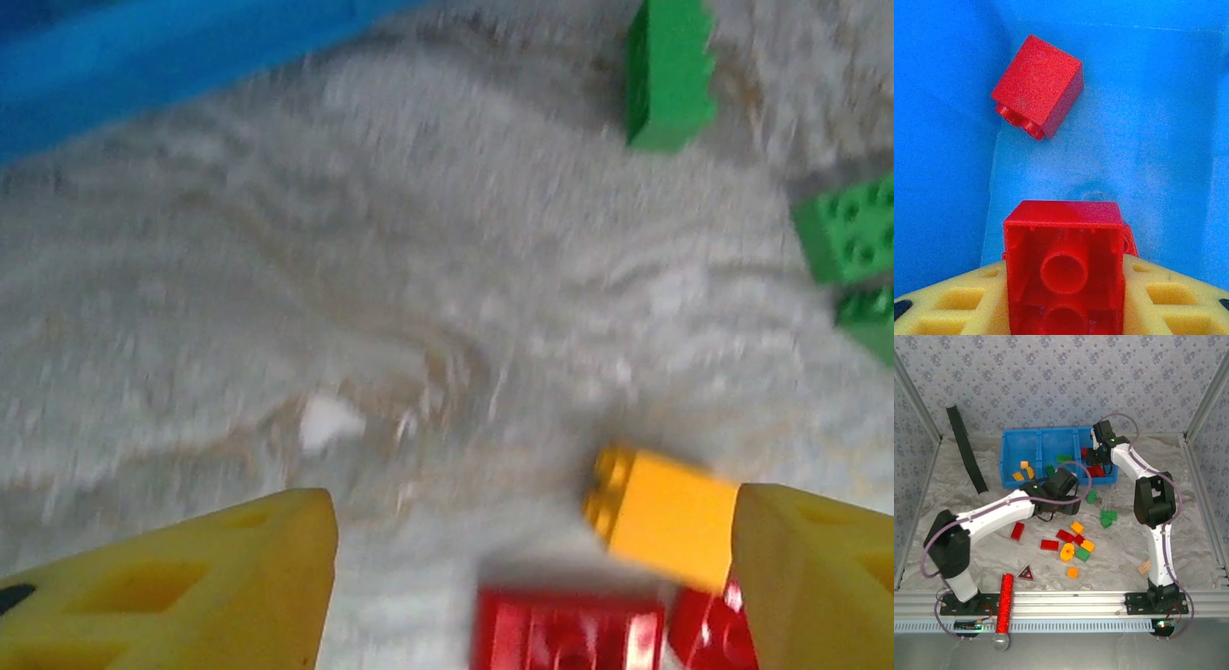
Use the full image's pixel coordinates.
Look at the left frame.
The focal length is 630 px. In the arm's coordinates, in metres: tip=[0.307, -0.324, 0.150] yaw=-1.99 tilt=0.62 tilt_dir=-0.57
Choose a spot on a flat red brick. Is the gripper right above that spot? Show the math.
Flat red brick: pixel (568, 631)
Spot straight below the gripper: (490, 447)
Gap right in the picture ≈ 0.024 m
Gap up in the picture ≈ -0.055 m
Picture right, in the arm's axes = (cos(yaw), sin(yaw)) = (cos(-1.99), sin(-1.99)) = (-0.407, -0.913)
Picture up, in the arm's axes = (-sin(yaw), cos(yaw)) = (0.913, -0.407)
Move = gap right × picture right + gap up × picture up = 0.024 × (-0.407, -0.913) + (-0.055) × (0.913, -0.407) = (-0.060, 0.000) m
New position = tip + move = (0.307, -0.324) + (-0.060, 0.000) = (0.247, -0.324) m
Distance to move = √((-0.060)² + 0.000²) = 0.060 m
Lined up (within 0.02 m)? 0.060 ≥ 0.02, so no
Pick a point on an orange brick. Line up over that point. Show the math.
Orange brick: pixel (665, 516)
Spot straight below the gripper: (490, 447)
Gap right in the picture ≈ 0.052 m
Gap up in the picture ≈ -0.018 m
Picture right, in the arm's axes = (cos(yaw), sin(yaw)) = (cos(-1.99), sin(-1.99)) = (-0.407, -0.913)
Picture up, in the arm's axes = (-sin(yaw), cos(yaw)) = (0.913, -0.407)
Move = gap right × picture right + gap up × picture up = 0.052 × (-0.407, -0.913) + (-0.018) × (0.913, -0.407) = (-0.038, -0.040) m
New position = tip + move = (0.307, -0.324) + (-0.038, -0.040) = (0.269, -0.364) m
Distance to move = √((-0.038)² + (-0.040)²) = 0.055 m
Lined up before the move (within 0.02 m)? 0.055 ≥ 0.02, so no
